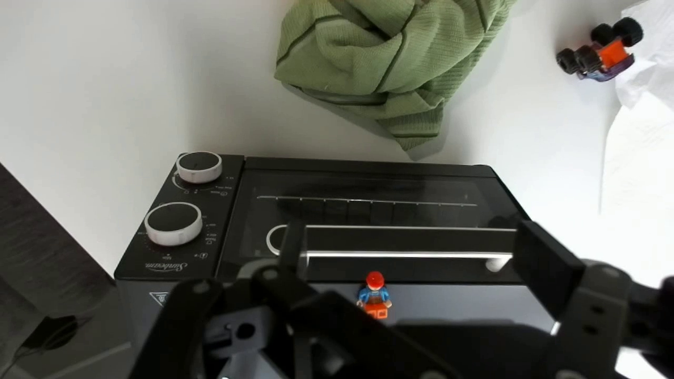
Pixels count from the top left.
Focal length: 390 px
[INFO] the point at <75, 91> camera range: 408 mm
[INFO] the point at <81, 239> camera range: 495 mm
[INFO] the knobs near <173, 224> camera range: 300 mm
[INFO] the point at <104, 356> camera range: 1496 mm
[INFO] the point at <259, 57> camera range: 406 mm
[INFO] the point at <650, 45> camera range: 423 mm
